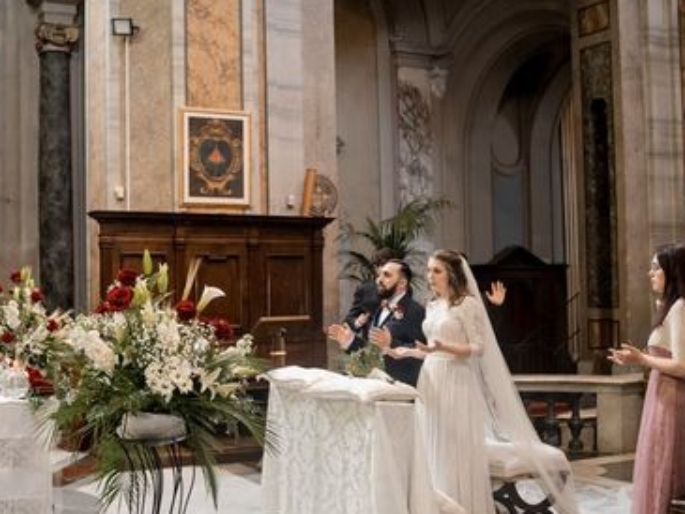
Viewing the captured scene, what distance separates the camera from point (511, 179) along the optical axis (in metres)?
17.8

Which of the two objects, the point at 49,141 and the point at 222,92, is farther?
the point at 49,141

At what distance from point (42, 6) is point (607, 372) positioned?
28.9ft

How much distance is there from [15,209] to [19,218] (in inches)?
5.5

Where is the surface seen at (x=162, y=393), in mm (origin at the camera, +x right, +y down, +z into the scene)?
(-626, 473, 3361)

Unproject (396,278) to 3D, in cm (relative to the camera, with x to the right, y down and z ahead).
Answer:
(36, 14, 656)

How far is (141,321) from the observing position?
11.5 feet

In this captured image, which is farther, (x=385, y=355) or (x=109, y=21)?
(x=109, y=21)

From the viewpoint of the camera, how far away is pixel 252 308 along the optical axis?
9367mm

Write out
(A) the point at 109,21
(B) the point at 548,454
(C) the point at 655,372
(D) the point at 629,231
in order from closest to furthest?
(C) the point at 655,372 < (B) the point at 548,454 < (A) the point at 109,21 < (D) the point at 629,231

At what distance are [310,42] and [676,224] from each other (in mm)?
5395

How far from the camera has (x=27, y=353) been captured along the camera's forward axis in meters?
4.97

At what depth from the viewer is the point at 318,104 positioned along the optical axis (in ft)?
33.7

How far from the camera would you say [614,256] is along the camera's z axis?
12586 millimetres

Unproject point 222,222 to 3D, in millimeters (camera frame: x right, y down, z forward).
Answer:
(-1132, -326, 9180)

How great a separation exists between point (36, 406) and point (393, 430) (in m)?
1.92

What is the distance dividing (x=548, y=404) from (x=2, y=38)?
8.79 m

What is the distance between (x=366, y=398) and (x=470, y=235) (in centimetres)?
1212

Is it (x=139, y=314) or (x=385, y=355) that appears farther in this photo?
(x=385, y=355)

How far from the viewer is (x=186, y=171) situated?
906cm

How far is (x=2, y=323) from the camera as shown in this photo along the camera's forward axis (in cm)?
513

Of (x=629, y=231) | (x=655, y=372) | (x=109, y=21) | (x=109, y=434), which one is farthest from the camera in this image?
(x=629, y=231)

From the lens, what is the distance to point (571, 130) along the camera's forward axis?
18.2 metres
